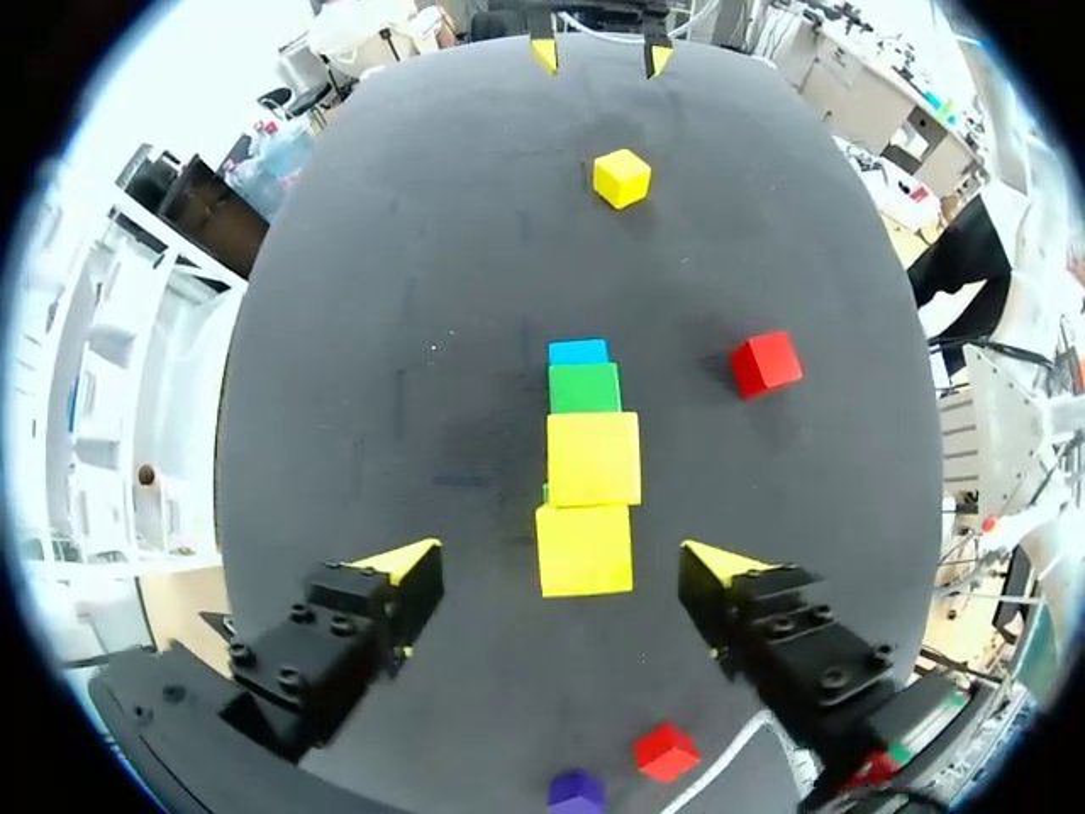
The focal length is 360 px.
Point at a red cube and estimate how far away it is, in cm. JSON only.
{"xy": [767, 365], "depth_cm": 17.9}
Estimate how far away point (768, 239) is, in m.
0.23
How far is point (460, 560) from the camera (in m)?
0.20
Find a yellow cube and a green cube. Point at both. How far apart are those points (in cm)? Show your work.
Yellow cube: at (594, 448), depth ≈ 11.8 cm
Green cube: at (582, 389), depth ≈ 15.1 cm
Gap across the image ≈ 2.2 cm
Depth gap = 15.1 − 11.8 = 3.3 cm
Straight-line distance = √(gap across the image² + depth gap²) = √(2.2² + 3.3²) = 4.0 cm
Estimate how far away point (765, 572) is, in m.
0.08
